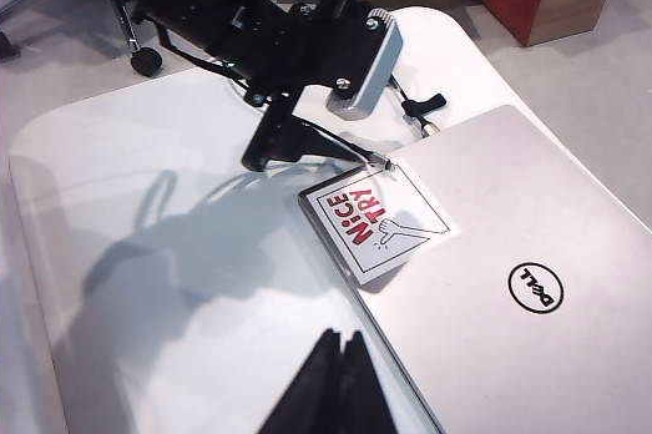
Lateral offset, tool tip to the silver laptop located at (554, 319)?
Right: 11.3 cm.
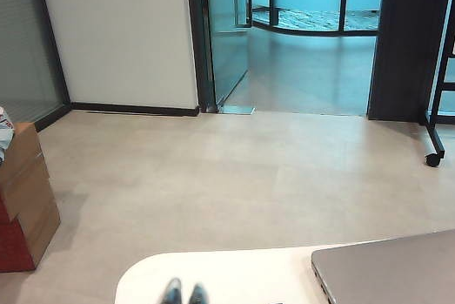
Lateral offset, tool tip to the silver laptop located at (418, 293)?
Right: 18.6 cm.
